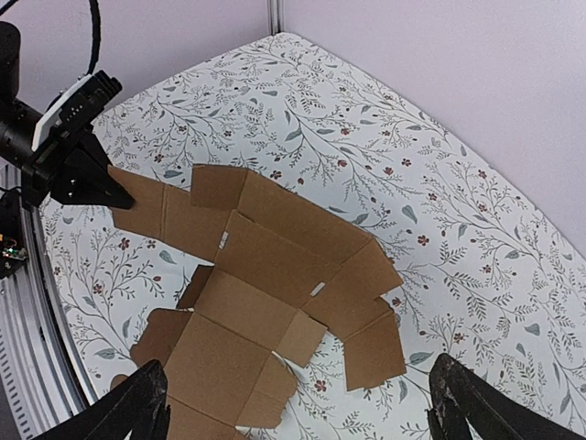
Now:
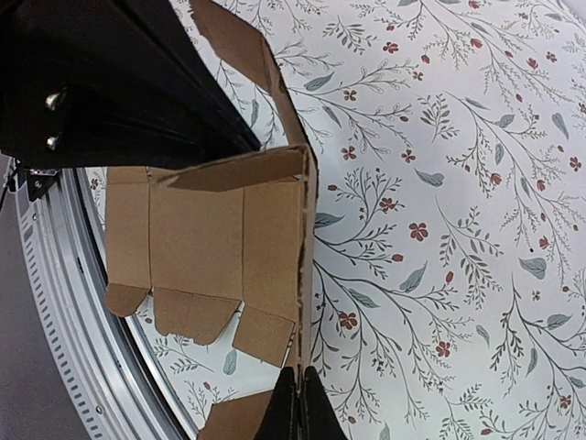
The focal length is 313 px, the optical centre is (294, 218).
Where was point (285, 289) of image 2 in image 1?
[197, 345]
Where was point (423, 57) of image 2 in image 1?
[299, 180]
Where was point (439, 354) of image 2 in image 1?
[318, 389]
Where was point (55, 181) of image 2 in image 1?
[22, 264]
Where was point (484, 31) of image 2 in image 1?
[350, 152]
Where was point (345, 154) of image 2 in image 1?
hidden
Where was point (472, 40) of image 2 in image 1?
[338, 161]
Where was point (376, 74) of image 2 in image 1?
hidden
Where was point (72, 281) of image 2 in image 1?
[35, 346]
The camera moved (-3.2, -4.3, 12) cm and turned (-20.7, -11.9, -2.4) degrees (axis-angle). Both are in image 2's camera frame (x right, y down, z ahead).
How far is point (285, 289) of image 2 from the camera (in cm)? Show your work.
Same point in image 1: (197, 345)
Lens distortion: too large to triangulate
Depth by eye ≈ 24.5 cm
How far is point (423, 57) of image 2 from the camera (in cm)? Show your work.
Same point in image 1: (299, 180)
Lens distortion: too large to triangulate
Depth by eye ≈ 28.2 cm
